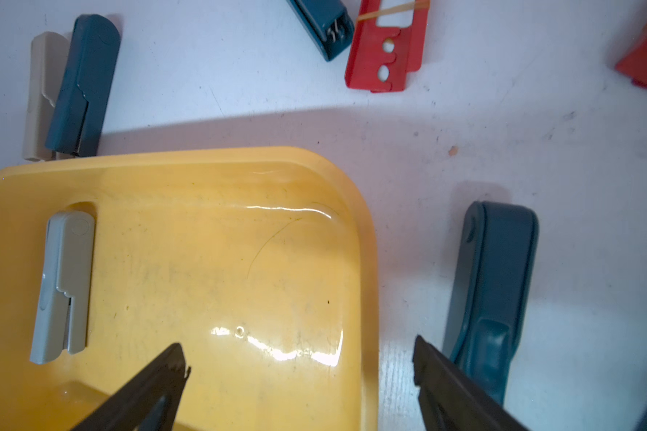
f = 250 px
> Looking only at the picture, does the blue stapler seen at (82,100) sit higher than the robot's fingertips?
yes
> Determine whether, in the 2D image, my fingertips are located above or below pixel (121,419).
above
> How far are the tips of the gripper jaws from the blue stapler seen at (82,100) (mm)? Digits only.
333
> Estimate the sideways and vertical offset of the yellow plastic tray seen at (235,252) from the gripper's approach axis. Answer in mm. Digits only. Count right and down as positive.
[-63, 33]
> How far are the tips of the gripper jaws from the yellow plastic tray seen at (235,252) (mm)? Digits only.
137
